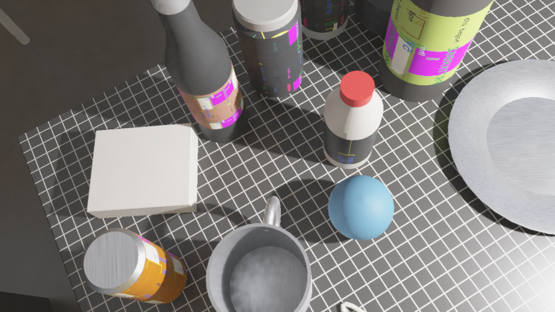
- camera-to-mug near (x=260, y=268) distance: 18.6 inches
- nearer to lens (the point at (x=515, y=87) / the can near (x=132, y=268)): the can near (x=132, y=268)
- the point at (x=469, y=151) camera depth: 19.5 inches
